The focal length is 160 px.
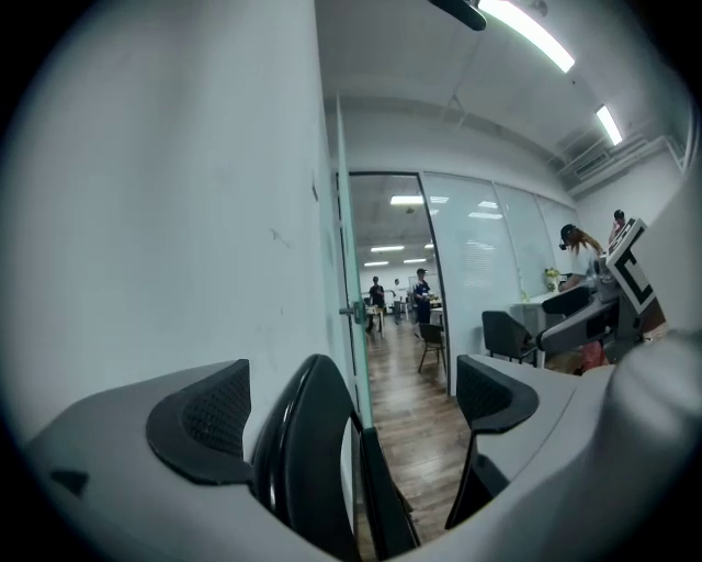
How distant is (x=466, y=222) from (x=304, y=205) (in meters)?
1.86

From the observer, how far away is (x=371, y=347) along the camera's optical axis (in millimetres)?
3373

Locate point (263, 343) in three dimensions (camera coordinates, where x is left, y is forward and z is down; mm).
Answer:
(91, 146, 63)

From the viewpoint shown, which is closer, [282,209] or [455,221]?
[282,209]

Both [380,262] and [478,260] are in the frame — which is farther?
[380,262]

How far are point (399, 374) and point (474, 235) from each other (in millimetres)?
1927

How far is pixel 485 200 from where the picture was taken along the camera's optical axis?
5.390 feet

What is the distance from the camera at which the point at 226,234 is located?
0.11m

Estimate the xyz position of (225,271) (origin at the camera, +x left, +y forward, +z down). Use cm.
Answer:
(9.6, 10.4, -0.5)

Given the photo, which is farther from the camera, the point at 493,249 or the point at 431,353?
the point at 431,353

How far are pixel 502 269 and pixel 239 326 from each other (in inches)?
89.15

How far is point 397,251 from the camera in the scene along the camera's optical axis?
415.0 centimetres

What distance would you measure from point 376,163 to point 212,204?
1.95 m

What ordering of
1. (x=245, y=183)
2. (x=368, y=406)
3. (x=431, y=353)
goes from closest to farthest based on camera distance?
(x=245, y=183) → (x=368, y=406) → (x=431, y=353)

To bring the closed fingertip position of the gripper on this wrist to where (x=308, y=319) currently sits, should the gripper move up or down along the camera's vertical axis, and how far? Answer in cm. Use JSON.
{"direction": "down", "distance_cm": 3.2}

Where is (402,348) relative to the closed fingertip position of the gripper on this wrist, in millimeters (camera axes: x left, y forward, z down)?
(-900, 2955, 1315)

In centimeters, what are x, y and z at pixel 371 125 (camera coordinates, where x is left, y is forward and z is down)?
(-19.5, 165.5, -195.0)

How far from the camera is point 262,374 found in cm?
13.2

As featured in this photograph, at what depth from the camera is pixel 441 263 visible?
1481mm

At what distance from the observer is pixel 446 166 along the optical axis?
1.64 m

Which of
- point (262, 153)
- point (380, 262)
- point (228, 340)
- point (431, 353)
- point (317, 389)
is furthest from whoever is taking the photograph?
point (380, 262)

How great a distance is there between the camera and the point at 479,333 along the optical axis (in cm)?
140.2

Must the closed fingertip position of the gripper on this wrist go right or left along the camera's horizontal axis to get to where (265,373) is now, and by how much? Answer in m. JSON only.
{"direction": "left", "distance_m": 0.096}

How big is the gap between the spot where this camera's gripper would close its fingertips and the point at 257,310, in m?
0.11

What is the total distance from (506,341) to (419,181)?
5.900 ft

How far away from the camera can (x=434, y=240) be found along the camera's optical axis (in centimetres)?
151.7

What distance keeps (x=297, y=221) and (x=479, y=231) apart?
2.01 meters
